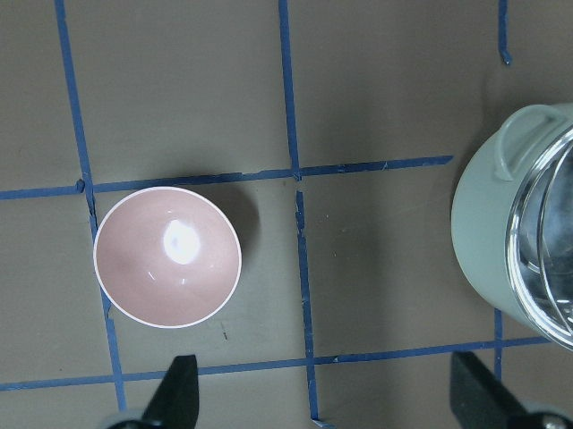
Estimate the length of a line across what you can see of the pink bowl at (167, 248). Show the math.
Physical size ≈ 14.7 cm
Edge pixels: (167, 187), (167, 327)
Apparent size = 327 - 187 = 140 px
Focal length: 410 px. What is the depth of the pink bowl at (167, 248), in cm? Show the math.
Depth = focal length * physical size / apparent size = 410 * 14.7 / 140 = 43.0 cm
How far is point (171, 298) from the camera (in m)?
0.46
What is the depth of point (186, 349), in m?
0.51
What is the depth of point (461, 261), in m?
0.47
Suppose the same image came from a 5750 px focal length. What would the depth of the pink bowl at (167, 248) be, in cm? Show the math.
Depth = focal length * physical size / apparent size = 5750 * 14.7 / 140 = 603.8 cm
